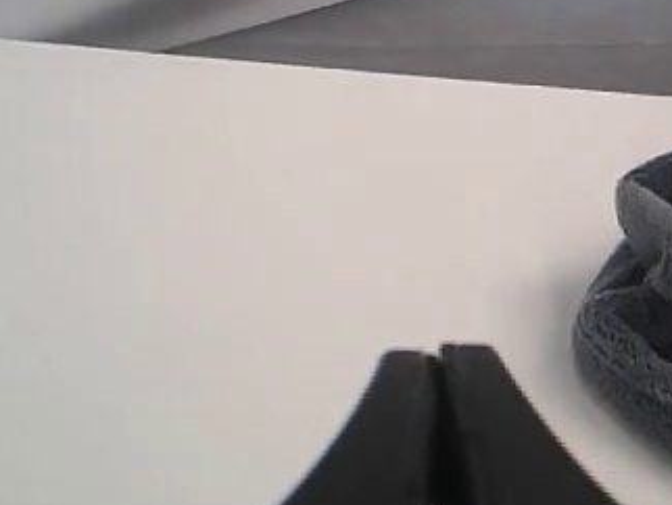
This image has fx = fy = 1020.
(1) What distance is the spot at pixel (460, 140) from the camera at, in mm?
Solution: 623 millimeters
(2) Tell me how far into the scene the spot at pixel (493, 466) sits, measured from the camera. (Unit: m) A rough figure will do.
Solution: 0.09 meters
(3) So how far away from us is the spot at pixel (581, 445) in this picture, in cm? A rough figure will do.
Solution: 40 centimeters
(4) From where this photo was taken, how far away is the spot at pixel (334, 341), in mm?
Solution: 460 millimeters
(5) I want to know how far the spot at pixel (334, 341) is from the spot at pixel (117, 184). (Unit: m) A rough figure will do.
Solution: 0.18 meters
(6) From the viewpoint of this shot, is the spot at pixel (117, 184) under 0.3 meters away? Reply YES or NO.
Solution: NO
